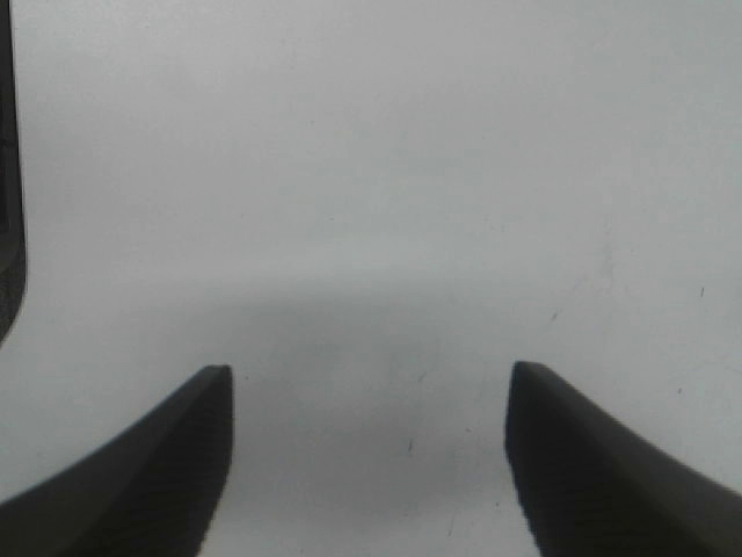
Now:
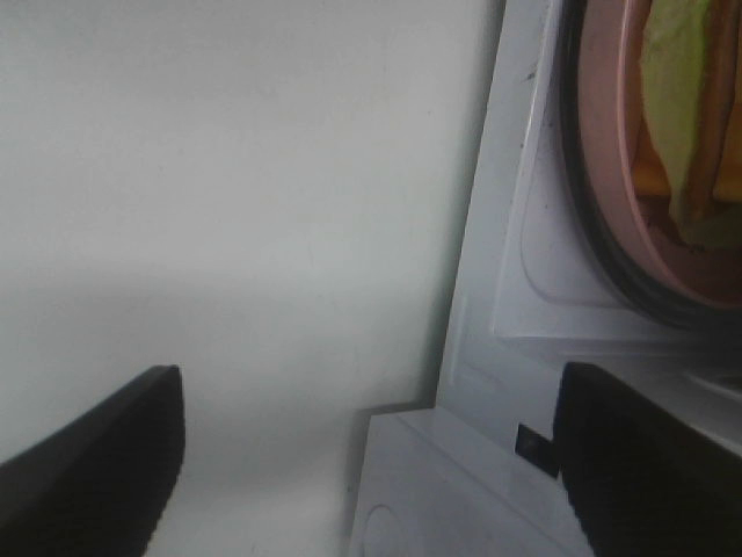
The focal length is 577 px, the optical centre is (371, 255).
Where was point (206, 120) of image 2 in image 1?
out of view
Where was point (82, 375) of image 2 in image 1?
[555, 87]
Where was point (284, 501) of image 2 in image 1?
[724, 233]
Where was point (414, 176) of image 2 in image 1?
out of view
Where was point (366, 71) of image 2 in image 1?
out of view
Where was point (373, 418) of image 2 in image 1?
out of view
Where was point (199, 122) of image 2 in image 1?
out of view
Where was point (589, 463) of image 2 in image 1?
on the gripper
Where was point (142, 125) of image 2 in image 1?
out of view
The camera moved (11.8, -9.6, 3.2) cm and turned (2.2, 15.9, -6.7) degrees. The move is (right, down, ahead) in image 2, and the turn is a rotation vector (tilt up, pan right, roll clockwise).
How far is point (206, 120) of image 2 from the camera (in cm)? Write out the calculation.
Match in image 1: out of view, so can't triangulate
Depth ~ 22.0 cm
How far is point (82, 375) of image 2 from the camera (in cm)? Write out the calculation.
Match in image 1: (555, 87)
Lens distortion: small
With the camera's turn undone = (555, 87) rotated by (-2.2, -15.9, 6.7) degrees = (404, 131)
Disparity in x = 404 - 82 = 322 px
Pixels from centre = 404 - 371 = 33 px
Depth = (focal length * move right - pixels from centre * move ahead) / disparity = (577 * 11.8 - 33 * 3.2) / 322 = (6808.6 - 105.6) / 322 = 6703 / 322 = 20.8 cm
